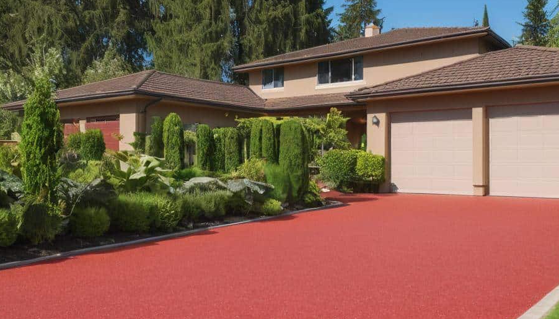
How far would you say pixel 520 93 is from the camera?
55.6ft

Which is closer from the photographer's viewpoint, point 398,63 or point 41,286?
point 41,286

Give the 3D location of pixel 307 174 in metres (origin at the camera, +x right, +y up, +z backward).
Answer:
(0.80, -0.43, -15.09)

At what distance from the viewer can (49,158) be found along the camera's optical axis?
8732mm

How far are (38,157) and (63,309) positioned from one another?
4044 millimetres

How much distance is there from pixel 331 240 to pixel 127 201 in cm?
393

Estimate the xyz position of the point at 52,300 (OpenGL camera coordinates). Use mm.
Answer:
(-2517, -1565, -5676)

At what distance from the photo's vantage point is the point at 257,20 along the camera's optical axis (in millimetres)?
36708

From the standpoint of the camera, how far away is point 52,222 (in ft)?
27.9

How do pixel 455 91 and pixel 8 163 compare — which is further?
pixel 455 91

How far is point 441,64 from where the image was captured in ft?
76.6

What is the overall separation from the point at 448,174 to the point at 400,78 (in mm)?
4884

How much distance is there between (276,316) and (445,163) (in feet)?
47.7

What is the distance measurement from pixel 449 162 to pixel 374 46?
796 cm

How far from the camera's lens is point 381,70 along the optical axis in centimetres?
2470

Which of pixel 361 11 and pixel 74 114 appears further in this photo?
pixel 361 11

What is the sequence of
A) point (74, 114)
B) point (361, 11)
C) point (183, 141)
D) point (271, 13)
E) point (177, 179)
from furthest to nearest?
point (361, 11) > point (271, 13) > point (74, 114) > point (183, 141) > point (177, 179)

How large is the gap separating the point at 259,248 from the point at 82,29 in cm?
3544

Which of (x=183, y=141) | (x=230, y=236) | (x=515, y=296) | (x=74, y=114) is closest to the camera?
(x=515, y=296)

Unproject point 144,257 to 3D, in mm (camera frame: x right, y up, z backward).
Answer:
(-2128, -1545, -8172)

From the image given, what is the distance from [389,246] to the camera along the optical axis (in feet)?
30.0

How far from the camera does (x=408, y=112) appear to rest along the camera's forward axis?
19.1 meters

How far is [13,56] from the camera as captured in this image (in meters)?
39.3
